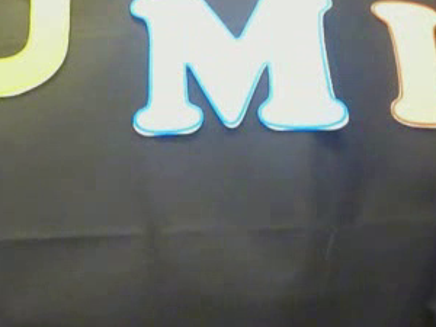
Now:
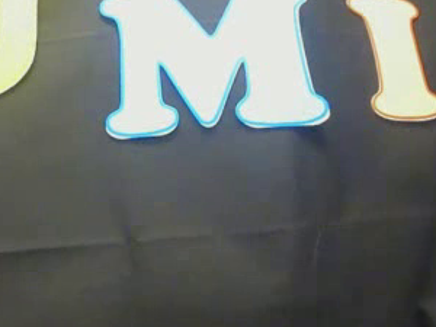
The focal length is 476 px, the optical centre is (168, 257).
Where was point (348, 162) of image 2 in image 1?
[365, 165]
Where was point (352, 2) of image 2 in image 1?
[376, 8]
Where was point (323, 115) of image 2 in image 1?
[342, 120]
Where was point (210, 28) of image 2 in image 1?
[236, 30]
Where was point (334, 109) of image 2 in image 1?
[354, 114]
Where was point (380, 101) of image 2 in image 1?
[399, 107]
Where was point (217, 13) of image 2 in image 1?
[243, 16]
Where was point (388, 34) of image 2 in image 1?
[411, 41]
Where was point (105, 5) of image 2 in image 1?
[135, 4]
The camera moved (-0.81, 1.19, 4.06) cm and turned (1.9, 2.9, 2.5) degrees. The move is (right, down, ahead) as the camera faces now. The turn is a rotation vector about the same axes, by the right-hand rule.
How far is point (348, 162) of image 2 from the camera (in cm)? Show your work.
In image 1: (365, 165)
Lens distortion: too large to triangulate
Estimated depth ~ 76.2 cm
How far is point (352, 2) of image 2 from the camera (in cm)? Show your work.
In image 1: (376, 8)
Lens distortion: too large to triangulate
Estimated depth ~ 72.2 cm
